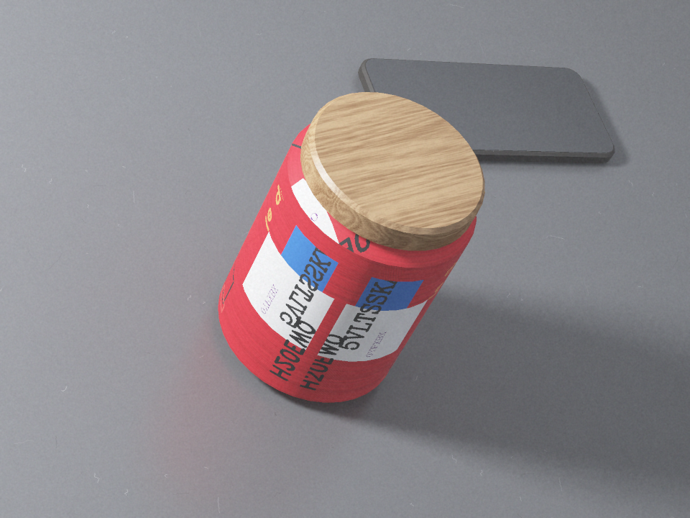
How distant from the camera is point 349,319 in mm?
827

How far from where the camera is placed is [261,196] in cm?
95.4

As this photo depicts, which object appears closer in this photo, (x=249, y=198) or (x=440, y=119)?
(x=440, y=119)

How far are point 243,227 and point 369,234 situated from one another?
0.155 m

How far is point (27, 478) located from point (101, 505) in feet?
0.110

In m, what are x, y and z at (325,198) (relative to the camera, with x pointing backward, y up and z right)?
(-0.794, 0.026, -0.008)

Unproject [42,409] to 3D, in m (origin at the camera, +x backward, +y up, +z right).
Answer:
(-0.822, -0.066, -0.133)

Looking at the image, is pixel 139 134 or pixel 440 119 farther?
pixel 139 134

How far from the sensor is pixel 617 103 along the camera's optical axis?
1108mm

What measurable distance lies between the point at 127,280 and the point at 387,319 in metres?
0.135

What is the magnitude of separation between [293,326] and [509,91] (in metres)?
0.285

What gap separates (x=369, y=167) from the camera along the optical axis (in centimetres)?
80.4

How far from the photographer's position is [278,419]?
86.5 cm

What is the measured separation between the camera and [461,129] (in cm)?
103.0

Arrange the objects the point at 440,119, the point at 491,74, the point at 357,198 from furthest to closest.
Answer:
the point at 491,74 > the point at 440,119 > the point at 357,198

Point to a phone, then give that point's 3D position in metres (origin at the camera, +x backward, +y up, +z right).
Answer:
(502, 107), at (-1.054, 0.085, 0.089)

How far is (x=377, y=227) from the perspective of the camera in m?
0.789

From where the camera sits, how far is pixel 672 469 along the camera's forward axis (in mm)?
933
